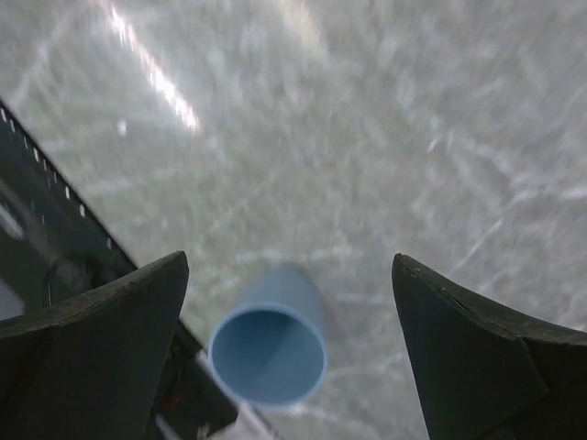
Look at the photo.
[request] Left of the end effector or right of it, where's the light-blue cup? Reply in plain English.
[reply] The light-blue cup? left.
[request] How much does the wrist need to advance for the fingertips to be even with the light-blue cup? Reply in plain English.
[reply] It's 14 mm.
